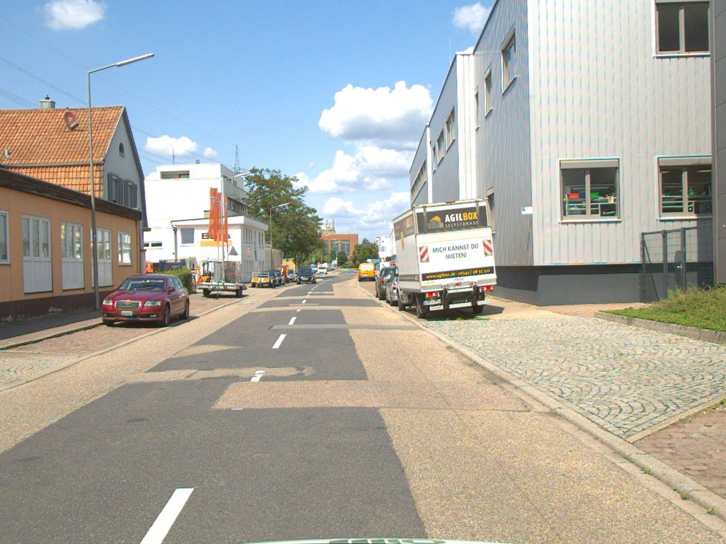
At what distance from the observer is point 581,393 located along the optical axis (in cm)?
890

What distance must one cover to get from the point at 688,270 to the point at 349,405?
14.6 metres

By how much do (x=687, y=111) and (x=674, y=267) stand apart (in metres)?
5.40

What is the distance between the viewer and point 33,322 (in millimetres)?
21346

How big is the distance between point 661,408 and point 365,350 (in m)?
6.75

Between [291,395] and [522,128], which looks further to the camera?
[522,128]

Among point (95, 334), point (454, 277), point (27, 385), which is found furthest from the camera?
point (454, 277)

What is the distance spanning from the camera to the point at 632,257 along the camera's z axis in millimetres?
22982

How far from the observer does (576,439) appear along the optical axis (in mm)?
6828

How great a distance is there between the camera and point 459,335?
16377 millimetres

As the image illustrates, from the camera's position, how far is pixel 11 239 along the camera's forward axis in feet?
65.6

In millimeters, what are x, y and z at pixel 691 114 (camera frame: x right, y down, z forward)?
(10220, -4685, 22962)

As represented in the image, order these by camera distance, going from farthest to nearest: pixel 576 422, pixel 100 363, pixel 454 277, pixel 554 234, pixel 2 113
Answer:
pixel 2 113 → pixel 554 234 → pixel 454 277 → pixel 100 363 → pixel 576 422

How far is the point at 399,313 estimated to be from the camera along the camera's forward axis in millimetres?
25421

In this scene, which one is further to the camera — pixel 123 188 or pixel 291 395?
pixel 123 188

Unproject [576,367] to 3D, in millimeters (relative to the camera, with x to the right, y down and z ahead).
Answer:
(3115, 1330, 10797)

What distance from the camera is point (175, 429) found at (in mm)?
7103

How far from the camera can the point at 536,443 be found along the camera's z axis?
6605 millimetres

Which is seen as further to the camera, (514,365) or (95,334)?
(95,334)

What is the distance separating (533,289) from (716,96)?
8473mm

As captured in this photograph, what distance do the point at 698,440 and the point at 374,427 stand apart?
9.49 feet

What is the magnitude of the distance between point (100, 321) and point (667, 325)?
16.0m

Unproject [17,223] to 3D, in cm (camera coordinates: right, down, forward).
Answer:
(-973, -131, 2042)
